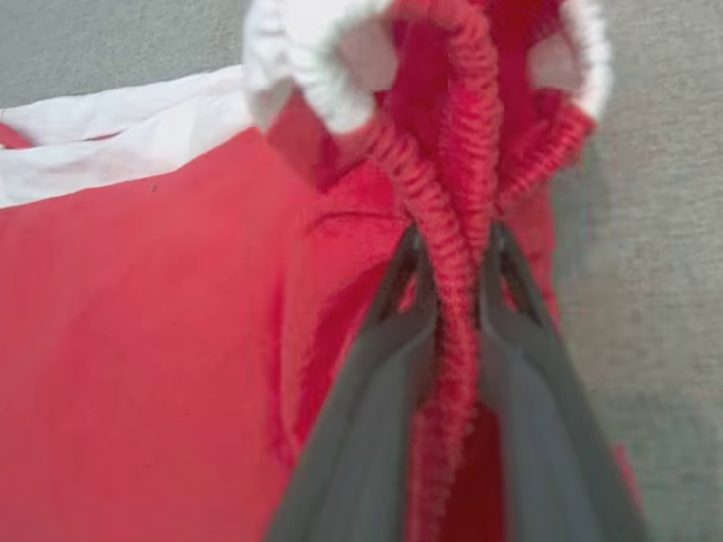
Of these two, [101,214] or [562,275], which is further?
[101,214]

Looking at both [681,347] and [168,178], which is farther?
[168,178]

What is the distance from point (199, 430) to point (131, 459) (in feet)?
0.086

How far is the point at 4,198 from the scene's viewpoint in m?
0.251

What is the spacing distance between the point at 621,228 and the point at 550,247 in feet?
0.063

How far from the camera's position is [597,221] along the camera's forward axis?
0.480ft

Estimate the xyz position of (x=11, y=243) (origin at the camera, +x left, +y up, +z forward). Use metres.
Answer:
(0.132, 0.011, 0.243)

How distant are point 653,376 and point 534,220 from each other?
0.160 feet

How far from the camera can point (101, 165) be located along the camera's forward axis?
0.228m

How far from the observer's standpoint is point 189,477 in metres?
0.185

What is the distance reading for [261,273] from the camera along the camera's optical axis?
0.179 m

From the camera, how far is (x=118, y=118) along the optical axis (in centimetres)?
23.6

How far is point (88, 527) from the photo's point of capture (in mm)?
201

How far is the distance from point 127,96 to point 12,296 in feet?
0.281

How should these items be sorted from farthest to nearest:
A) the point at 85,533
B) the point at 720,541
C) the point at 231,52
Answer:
the point at 231,52, the point at 85,533, the point at 720,541

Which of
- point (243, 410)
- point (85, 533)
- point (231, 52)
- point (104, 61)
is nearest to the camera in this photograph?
point (243, 410)

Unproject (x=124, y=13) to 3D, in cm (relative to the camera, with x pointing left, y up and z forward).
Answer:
(10.4, 11.4, 26.2)

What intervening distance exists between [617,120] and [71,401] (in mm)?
191

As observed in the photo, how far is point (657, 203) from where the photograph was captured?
140 mm

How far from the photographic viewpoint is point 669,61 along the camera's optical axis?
0.144 m

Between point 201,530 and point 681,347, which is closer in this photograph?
point 681,347

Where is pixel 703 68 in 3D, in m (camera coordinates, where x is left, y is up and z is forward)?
(-0.093, 0.055, 0.139)

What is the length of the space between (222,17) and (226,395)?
14.7 centimetres
